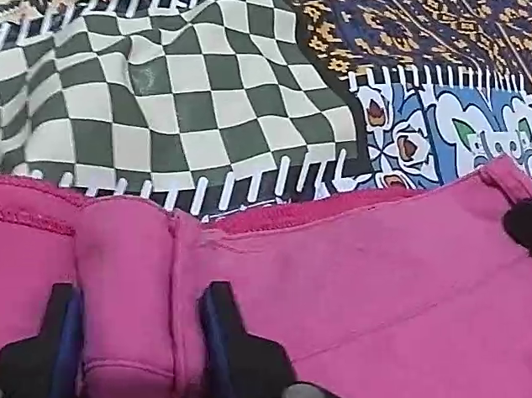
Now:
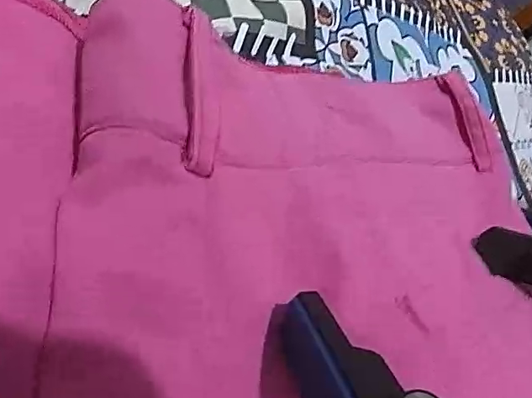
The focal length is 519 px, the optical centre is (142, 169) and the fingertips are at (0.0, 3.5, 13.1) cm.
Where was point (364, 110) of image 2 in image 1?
[397, 243]
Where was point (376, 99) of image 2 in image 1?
[413, 221]
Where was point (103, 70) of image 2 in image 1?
[92, 300]
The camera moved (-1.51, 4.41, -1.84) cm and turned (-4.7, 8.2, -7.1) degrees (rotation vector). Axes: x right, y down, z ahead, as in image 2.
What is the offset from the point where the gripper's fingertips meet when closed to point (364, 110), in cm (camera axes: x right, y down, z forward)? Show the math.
Match in image 1: (397, 243)
Lens distortion: too large to triangulate
Estimated depth ≈ 17.9 cm
Right of the camera ≈ 8.2 cm
Down from the camera ≈ -2.2 cm
Offset = (right, down, depth) − fingertips = (8.2, -2.2, 17.9) − (0.0, 3.5, 13.1) = (8.2, -5.7, 4.8) cm
Between the fingers? no
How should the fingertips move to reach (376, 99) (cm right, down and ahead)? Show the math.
Match in image 1: (413, 221)
Lens distortion: too large to triangulate
Estimated depth ≈ 18.8 cm
Right of the camera ≈ 9.2 cm
Down from the camera ≈ -2.8 cm
Offset = (right, down, depth) − fingertips = (9.2, -2.8, 18.8) − (0.0, 3.5, 13.1) = (9.2, -6.3, 5.7) cm
Between the fingers? no
